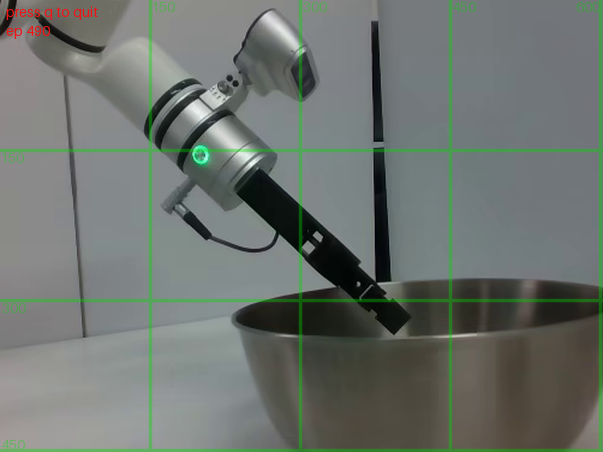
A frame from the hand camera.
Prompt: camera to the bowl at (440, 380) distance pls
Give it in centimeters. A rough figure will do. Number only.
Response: 36

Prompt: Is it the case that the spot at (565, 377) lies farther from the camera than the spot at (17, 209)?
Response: No

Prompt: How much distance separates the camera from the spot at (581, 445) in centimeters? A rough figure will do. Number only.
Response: 47

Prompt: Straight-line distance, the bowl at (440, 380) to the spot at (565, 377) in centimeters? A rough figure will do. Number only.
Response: 7

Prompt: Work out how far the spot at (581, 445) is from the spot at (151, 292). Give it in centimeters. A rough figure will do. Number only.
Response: 56

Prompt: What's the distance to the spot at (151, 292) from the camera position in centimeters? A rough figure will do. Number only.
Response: 89

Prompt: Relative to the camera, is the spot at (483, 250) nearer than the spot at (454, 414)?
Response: No

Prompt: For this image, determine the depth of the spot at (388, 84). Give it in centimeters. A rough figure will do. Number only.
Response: 101

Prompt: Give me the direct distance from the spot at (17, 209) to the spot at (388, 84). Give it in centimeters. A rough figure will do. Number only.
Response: 51

